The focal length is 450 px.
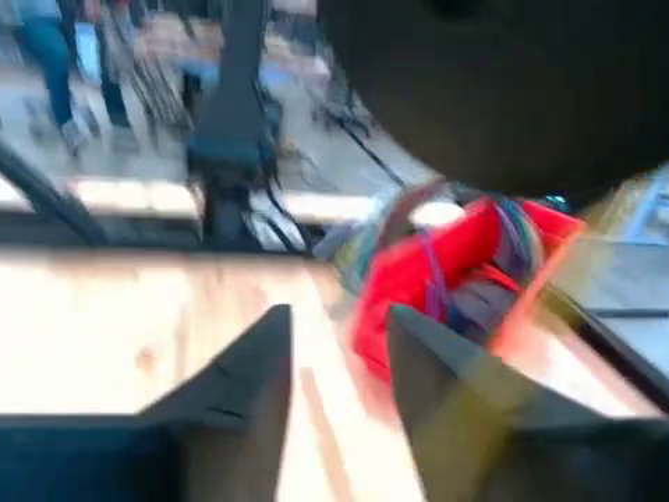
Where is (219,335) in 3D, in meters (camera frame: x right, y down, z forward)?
(-0.106, 0.077, 0.404)

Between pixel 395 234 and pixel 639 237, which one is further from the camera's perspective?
pixel 639 237

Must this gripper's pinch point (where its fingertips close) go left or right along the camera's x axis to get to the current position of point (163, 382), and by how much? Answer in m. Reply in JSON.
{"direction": "left", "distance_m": 0.136}

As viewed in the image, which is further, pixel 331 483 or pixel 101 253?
pixel 101 253

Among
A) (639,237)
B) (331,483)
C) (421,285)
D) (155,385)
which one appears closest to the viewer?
(331,483)

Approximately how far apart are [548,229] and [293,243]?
29.2 centimetres

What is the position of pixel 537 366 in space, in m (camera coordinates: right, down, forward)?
(0.193, 0.110, 0.443)

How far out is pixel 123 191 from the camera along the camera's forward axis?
612 mm

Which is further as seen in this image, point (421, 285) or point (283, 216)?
point (283, 216)

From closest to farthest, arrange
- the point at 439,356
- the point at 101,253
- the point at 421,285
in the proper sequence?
the point at 439,356
the point at 421,285
the point at 101,253

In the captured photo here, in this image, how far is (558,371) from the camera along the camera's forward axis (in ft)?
1.451

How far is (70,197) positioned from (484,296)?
1.413 feet

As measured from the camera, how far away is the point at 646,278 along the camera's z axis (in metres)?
2.785

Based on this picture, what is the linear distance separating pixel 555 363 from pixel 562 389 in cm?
3.9

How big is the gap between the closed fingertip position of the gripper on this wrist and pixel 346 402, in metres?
0.270

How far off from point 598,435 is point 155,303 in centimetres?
43.3

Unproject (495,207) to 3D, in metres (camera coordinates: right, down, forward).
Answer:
(0.186, -0.051, 0.537)

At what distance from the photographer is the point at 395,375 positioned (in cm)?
9.8

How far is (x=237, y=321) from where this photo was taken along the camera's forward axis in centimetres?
42.6

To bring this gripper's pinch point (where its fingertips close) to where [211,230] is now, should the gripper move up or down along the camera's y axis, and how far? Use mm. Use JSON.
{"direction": "up", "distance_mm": 42}

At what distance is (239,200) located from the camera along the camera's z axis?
1.621 ft

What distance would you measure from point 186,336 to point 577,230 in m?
0.425

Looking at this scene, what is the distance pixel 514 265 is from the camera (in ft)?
1.650

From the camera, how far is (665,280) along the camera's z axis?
278.4cm

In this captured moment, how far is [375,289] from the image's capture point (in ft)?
1.199

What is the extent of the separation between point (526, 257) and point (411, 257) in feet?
0.554

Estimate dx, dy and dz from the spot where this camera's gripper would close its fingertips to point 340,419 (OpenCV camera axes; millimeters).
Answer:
(2, 110, 233)
